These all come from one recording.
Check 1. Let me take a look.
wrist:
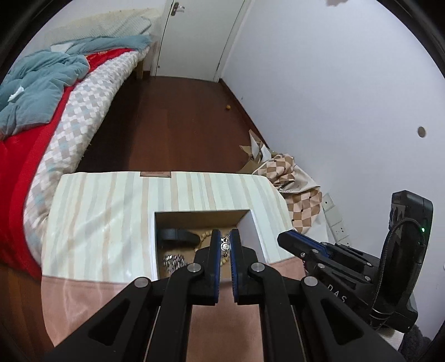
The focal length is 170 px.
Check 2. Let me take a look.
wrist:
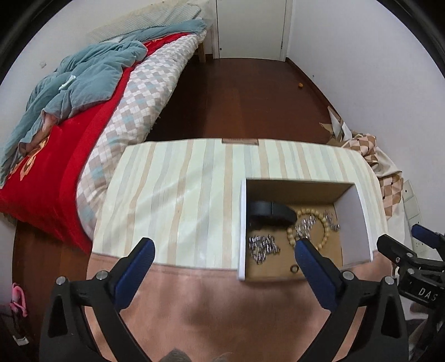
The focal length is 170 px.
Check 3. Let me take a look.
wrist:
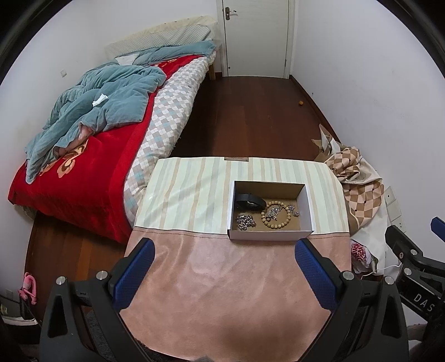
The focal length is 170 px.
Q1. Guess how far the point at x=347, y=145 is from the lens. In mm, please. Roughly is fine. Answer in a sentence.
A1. Judging by eye, the point at x=347, y=145 is 971 millimeters from the camera.

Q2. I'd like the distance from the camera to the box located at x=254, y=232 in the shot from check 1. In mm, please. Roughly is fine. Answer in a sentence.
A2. The estimated depth of the box located at x=254, y=232 in the shot from check 1 from the camera is 294 millimeters.

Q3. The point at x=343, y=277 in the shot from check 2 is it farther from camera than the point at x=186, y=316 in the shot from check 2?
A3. No

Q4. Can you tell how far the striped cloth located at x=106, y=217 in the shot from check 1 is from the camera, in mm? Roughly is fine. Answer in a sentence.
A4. The striped cloth located at x=106, y=217 in the shot from check 1 appears at a camera distance of 271 millimeters.

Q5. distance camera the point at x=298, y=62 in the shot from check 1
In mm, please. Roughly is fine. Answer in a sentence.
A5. Measured from the camera, the point at x=298, y=62 in the shot from check 1 is 826 millimeters away.

